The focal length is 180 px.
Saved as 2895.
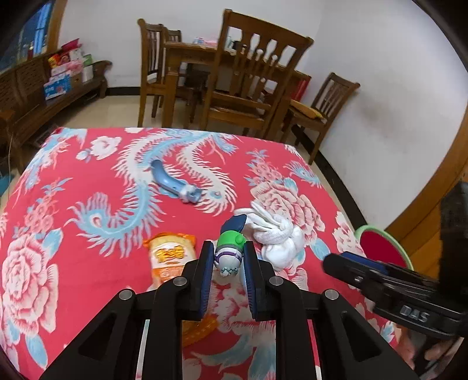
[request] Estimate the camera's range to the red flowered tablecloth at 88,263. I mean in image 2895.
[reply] 12.5 centimetres
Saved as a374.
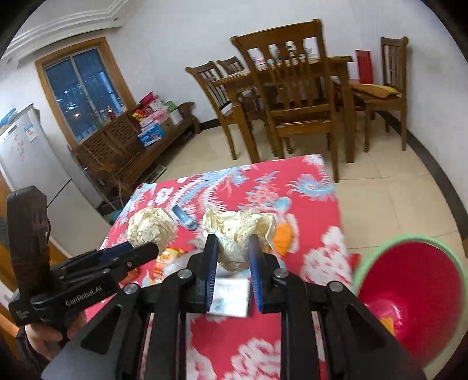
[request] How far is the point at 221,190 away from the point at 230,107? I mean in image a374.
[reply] 137.0 centimetres
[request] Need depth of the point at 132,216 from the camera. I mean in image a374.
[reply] 18.4 centimetres
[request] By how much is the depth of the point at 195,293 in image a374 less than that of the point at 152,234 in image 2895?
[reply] 10.0 centimetres
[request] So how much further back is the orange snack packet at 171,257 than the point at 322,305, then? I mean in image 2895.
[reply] 7.5 centimetres
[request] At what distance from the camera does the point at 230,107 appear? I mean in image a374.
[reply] 152.2 centimetres
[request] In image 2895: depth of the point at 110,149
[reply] 24.0 centimetres
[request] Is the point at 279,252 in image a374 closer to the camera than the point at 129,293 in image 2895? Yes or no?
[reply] no
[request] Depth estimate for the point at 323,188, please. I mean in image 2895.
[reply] 32.6 centimetres
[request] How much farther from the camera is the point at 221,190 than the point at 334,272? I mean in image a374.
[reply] 21.4 centimetres
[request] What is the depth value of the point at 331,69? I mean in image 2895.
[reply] 129.6 centimetres
